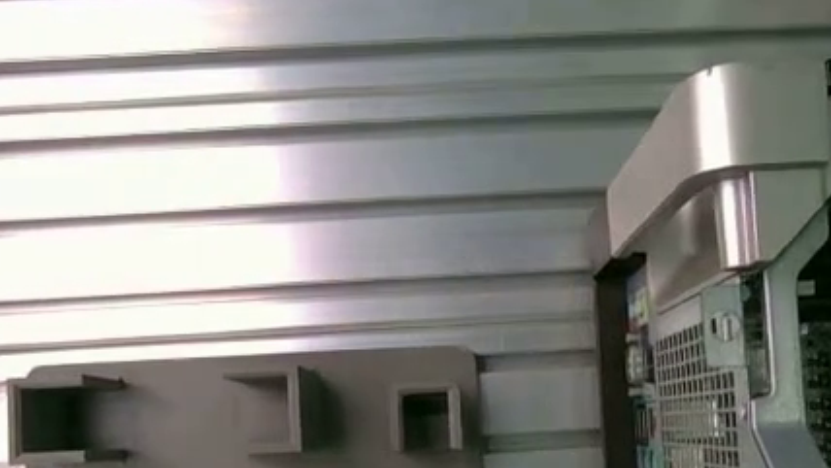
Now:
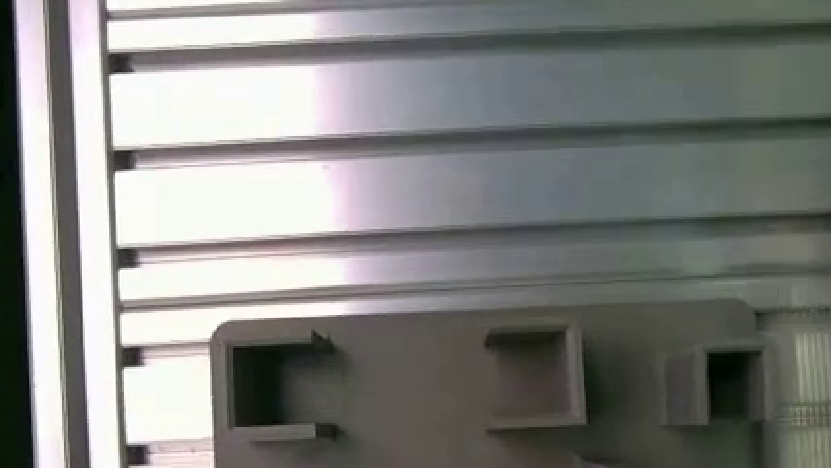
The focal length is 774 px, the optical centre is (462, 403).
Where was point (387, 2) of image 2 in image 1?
[175, 102]
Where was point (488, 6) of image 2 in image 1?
[258, 104]
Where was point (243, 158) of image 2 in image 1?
[56, 230]
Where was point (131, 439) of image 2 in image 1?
out of view
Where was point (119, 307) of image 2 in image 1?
out of view
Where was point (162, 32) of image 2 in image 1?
out of view
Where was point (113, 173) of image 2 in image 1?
out of view
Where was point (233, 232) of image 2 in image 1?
[47, 291]
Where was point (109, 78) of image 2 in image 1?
out of view
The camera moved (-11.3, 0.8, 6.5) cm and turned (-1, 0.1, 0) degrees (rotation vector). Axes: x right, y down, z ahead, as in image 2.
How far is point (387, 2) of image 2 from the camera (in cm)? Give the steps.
In image 1: (175, 102)
Lens distortion: small
With the camera's turn undone = (175, 102) rotated by (1, -0.1, 0) degrees = (171, 86)
Shift in x = 171 - 387 = -216 px
Pixels from centre = 171 - 462 = -291 px
Depth = (focal length × move right - pixels from centre × move ahead) / shift = (774 × (-11.3) - (-291) × 6.5) / (-216) = (-8746.2 - (-1891.5)) / (-216) = -6854.7 / (-216) = 31.7 cm
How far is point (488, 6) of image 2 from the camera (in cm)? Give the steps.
In image 1: (258, 104)
Lens distortion: small
With the camera's turn undone = (258, 104) rotated by (1, -0.1, 0) degrees = (255, 88)
Shift in x = 255 - 488 = -233 px
Pixels from centre = 255 - 462 = -207 px
Depth = (focal length × move right - pixels from centre × move ahead) / shift = (774 × (-11.3) - (-207) × 6.5) / (-233) = (-8746.2 - (-1345.5)) / (-233) = -7400.7 / (-233) = 31.8 cm
